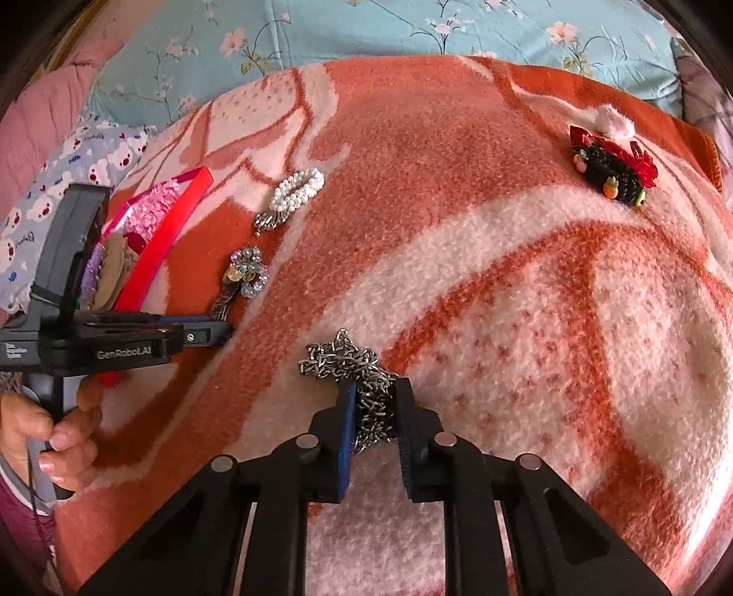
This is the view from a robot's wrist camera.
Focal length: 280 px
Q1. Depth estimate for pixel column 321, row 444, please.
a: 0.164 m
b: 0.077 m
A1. b

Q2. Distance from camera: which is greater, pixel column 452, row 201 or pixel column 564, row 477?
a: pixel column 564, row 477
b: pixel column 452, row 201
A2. b

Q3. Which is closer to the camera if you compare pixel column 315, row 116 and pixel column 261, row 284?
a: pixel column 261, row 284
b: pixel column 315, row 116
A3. a

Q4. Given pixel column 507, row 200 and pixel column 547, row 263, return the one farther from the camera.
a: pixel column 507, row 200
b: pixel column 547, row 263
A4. a

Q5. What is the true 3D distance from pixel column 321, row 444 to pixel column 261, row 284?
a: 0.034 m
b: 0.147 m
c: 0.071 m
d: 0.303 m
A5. b

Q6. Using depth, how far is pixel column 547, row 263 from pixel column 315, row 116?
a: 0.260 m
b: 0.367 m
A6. b

